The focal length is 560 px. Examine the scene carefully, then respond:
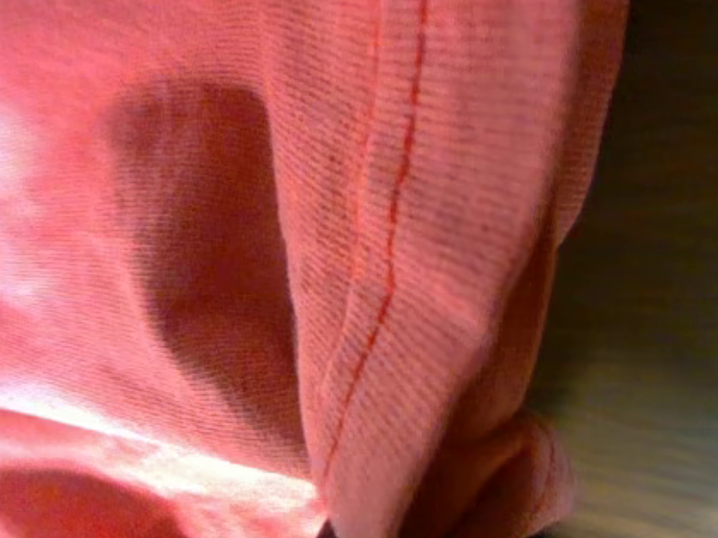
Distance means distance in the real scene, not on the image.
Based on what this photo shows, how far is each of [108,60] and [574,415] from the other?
0.328ft

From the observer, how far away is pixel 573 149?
0.198 feet

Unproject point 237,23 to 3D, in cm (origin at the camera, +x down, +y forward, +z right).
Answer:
(-3.6, 8.4, -1.8)

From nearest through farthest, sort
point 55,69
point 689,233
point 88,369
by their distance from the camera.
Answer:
point 689,233
point 55,69
point 88,369

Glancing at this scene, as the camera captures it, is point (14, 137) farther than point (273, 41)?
Yes

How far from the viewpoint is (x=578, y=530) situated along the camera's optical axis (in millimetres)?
91

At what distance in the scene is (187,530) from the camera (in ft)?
0.49

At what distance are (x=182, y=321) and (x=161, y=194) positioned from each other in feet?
0.08

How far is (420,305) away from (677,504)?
5.1 centimetres

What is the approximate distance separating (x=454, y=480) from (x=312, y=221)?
0.04 meters

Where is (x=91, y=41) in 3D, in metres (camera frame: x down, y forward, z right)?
(-0.041, 0.104, -0.047)

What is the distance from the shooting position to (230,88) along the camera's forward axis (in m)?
0.09

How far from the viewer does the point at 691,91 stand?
55mm

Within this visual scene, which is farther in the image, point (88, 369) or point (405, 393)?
point (88, 369)

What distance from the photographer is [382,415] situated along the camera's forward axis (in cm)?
7.1

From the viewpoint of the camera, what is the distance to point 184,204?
0.10m

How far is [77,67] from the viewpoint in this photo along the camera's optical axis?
0.11 meters

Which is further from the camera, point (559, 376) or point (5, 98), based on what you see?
point (5, 98)

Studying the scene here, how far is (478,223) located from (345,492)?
40mm

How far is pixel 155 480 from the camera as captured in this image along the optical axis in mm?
150

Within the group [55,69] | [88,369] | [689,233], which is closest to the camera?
[689,233]

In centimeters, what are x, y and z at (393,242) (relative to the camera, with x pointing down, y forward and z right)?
(-0.3, 6.8, 0.4)
